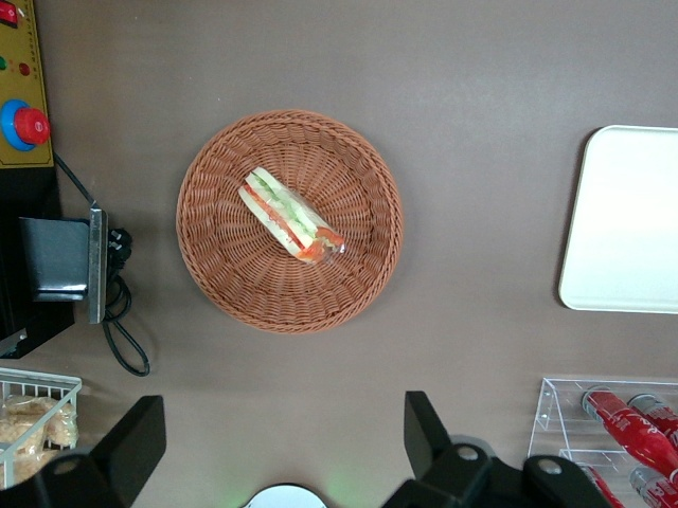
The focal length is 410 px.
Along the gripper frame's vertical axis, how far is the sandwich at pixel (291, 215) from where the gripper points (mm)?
up by 50 millimeters
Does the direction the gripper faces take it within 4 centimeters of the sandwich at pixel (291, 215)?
no
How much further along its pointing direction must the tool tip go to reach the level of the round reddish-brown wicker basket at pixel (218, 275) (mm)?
around 405 millimeters
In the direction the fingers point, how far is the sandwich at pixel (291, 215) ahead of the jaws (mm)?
around 328 millimeters
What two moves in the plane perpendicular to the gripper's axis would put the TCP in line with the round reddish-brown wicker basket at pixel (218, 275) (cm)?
left by 15.6 centimeters / down by 3.7 centimeters
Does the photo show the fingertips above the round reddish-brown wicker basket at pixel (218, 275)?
no
